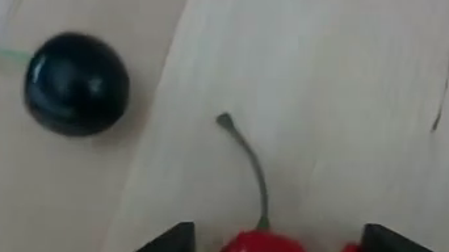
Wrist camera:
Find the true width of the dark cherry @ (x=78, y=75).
21mm.
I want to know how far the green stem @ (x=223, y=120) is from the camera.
109mm.
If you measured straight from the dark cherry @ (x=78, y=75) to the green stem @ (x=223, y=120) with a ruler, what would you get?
36mm.
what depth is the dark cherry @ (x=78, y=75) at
90mm.
